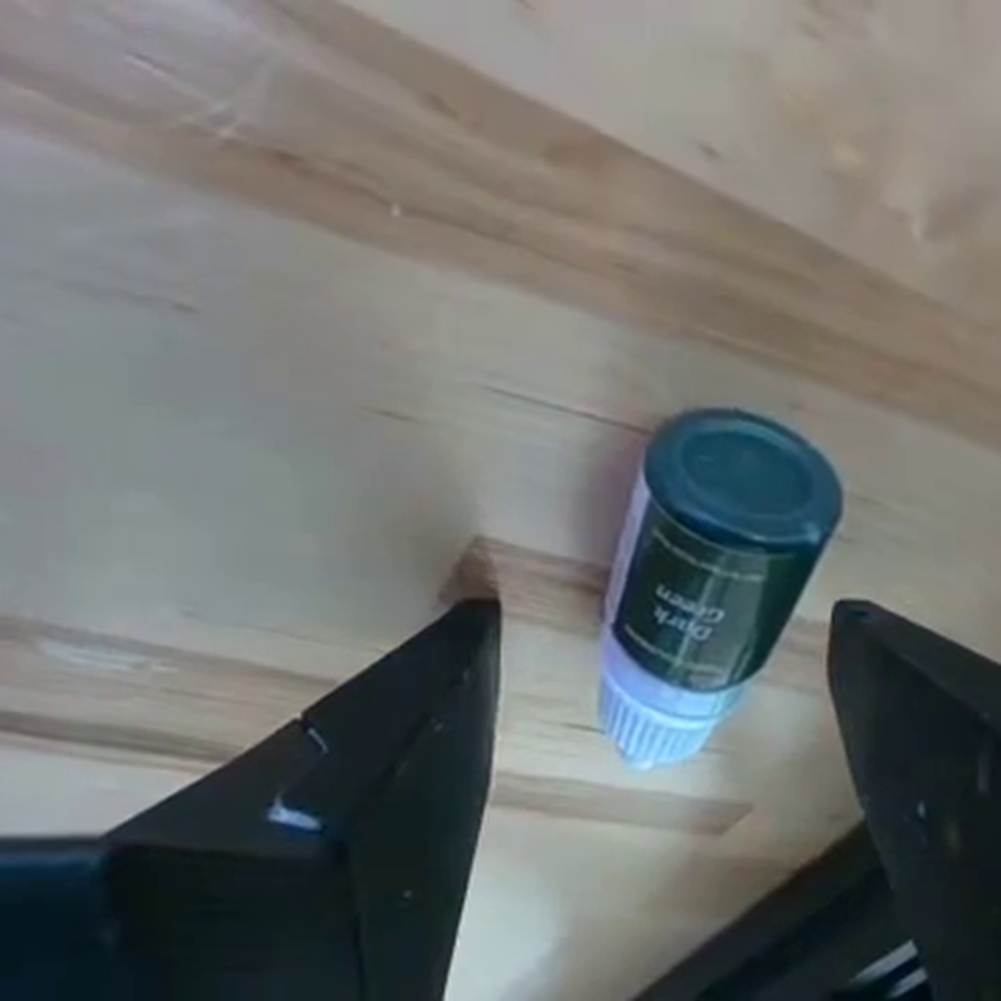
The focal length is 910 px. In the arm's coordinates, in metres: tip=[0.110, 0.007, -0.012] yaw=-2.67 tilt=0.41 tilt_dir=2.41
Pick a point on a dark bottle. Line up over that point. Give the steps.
Dark bottle: at (704, 579)
Going straight down, the gripper lands at: (685, 652)
Gap right in the picture ≈ -0.003 m
Gap up in the picture ≈ 0.026 m
Picture right, in the arm's axes = (cos(yaw), sin(yaw)) = (cos(-2.67), sin(-2.67)) = (-0.891, -0.454)
Picture up, in the arm's axes = (-sin(yaw), cos(yaw)) = (0.454, -0.891)
Move = gap right × picture right + gap up × picture up = -0.003 × (-0.891, -0.454) + 0.026 × (0.454, -0.891) = (0.014, -0.022) m
Target = tip + move = (0.110, 0.007) + (0.014, -0.022) = (0.124, -0.015) m
Distance to move = √(0.014² + (-0.022)²) = 0.026 m
Lined up before the move (within 0.02 m)? 0.026 ≥ 0.02, so no
